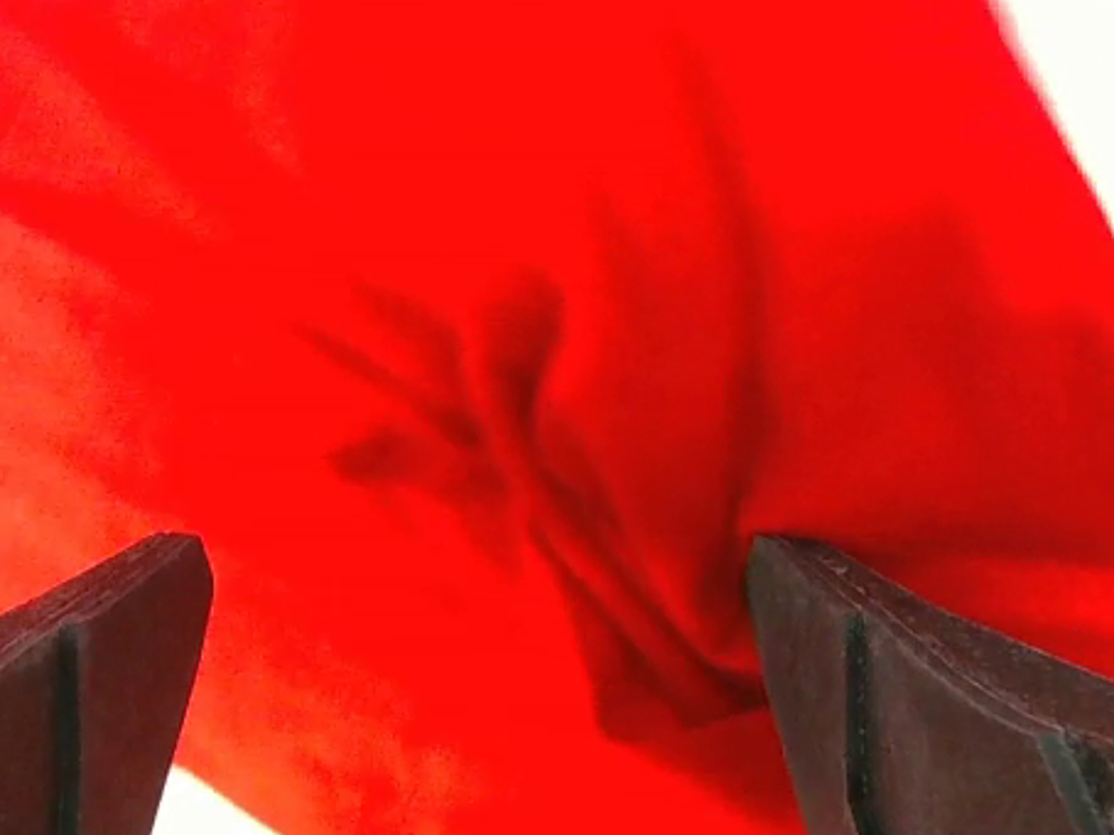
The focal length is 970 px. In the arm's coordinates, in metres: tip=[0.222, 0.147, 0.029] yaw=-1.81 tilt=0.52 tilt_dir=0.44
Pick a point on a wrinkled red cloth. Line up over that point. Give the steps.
Wrinkled red cloth: pixel (477, 229)
Spot straight below the gripper: (501, 514)
Error right in the image ≈ -0.002 m
Error up in the image ≈ 0.048 m
Image right, in the arm's axes = (cos(yaw), sin(yaw)) = (cos(-1.81), sin(-1.81)) = (-0.237, -0.972)
Image up, in the arm's axes = (-sin(yaw), cos(yaw)) = (0.972, -0.237)
Move = error right × image right + error up × image up = -0.002 × (-0.237, -0.972) + 0.048 × (0.972, -0.237) = (0.047, -0.009) m
Target = tip + move = (0.222, 0.147) + (0.047, -0.009) = (0.269, 0.138) m
Distance to move = √(0.047² + (-0.009)²) = 0.048 m
Lined up before moving (within 0.02 m)? 0.048 ≥ 0.02, so no
